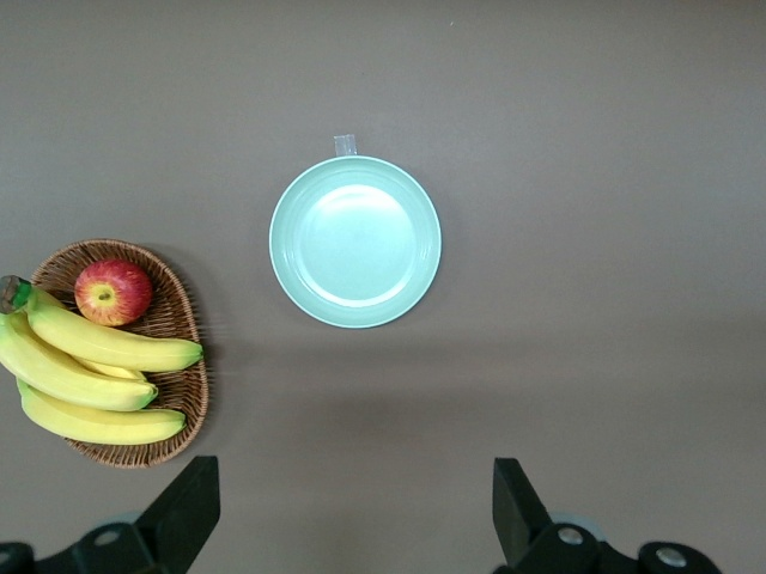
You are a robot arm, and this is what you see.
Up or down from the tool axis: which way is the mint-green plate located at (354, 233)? up
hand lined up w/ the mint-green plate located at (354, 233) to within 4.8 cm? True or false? false
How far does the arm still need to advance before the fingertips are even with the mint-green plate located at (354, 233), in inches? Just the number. 15.6
